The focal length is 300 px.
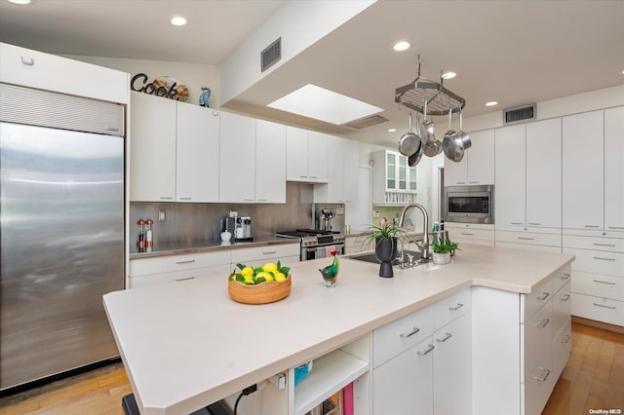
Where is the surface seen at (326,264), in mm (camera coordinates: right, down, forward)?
(98, 397, 2090)

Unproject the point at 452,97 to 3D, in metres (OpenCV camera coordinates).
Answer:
(1.05, -0.82, 2.24)

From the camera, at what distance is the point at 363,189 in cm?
532

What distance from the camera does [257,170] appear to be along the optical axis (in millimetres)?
3529

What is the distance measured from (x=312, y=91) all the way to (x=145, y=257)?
9.60 ft

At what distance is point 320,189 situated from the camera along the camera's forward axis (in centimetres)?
444

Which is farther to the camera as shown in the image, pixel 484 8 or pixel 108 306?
pixel 484 8

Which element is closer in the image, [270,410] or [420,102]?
[270,410]

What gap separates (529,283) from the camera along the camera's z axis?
154 centimetres

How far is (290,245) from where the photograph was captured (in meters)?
3.52

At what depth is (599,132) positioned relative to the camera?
331 cm

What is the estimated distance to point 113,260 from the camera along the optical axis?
2342mm

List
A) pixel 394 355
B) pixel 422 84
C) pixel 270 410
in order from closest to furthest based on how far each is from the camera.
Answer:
pixel 270 410
pixel 394 355
pixel 422 84

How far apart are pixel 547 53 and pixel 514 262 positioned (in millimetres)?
1732

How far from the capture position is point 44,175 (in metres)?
2.08

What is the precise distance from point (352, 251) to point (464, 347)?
2619 millimetres

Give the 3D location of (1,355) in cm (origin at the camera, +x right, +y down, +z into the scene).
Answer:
(-206, 98, 199)

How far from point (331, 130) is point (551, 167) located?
2.94 meters

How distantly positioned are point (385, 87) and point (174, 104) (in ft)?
6.92

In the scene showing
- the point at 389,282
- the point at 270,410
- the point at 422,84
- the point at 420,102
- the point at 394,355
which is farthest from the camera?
the point at 420,102

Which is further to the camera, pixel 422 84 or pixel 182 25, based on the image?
pixel 182 25

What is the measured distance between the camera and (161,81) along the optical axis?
298 centimetres

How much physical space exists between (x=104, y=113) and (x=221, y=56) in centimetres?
146
